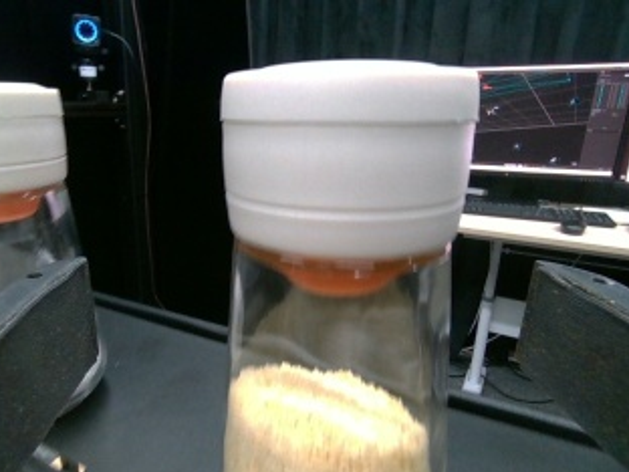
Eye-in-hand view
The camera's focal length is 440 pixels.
[request] Please work out how wide the white lid near <347, 132> is. Tell me briefly.
[reply] 3.3 cm wide.
[request] Length of the white lid near <347, 132>? Tell me briefly.
[reply] Estimated 4.7 cm.
[request] Need depth of the white lid near <347, 132> from the camera. Tell me briefly.
[reply] Roughly 7.2 cm.
